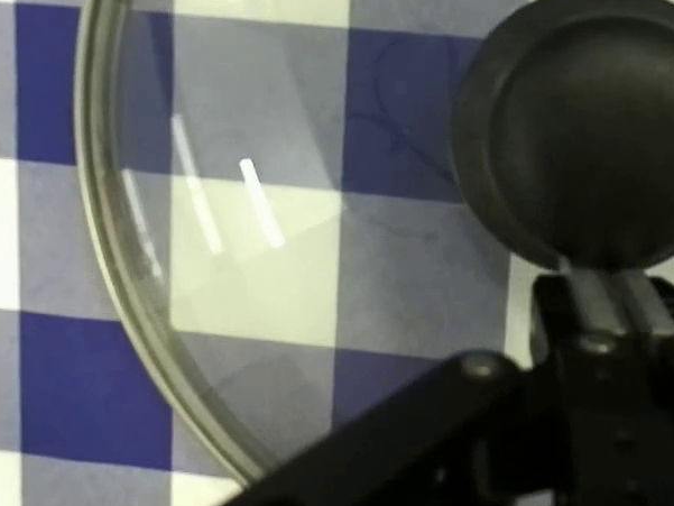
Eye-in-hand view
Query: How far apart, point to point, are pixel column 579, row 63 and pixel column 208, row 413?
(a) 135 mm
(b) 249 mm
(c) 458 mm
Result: a
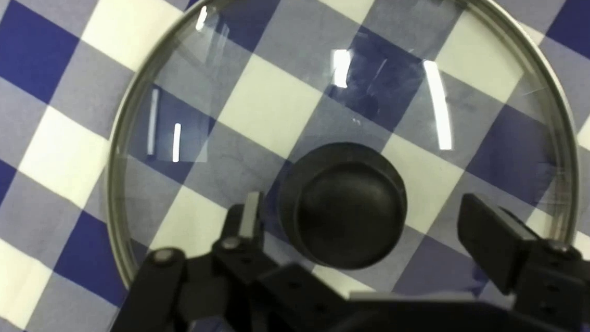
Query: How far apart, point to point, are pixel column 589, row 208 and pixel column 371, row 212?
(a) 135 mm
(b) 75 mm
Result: a
